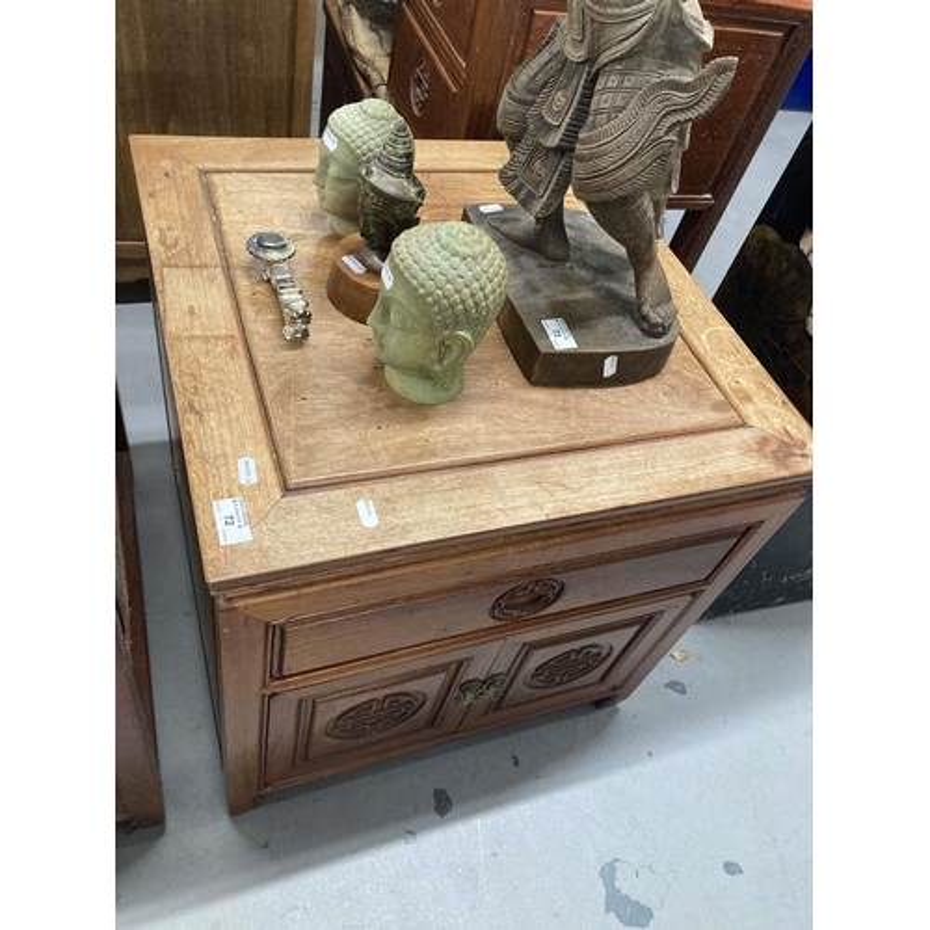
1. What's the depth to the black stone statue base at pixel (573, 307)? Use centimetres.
~109.8 centimeters
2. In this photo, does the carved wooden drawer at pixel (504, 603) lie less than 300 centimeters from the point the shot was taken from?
yes
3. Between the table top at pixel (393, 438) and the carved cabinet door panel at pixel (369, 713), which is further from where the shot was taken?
the carved cabinet door panel
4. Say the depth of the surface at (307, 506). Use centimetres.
~95.6 centimeters
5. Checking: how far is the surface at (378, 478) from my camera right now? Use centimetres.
~98.7 centimeters
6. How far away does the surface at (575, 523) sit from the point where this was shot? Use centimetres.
~101.7 centimeters
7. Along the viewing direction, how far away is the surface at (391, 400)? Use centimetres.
~104.1 centimeters
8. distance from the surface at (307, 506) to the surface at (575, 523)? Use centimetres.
~22.2 centimeters
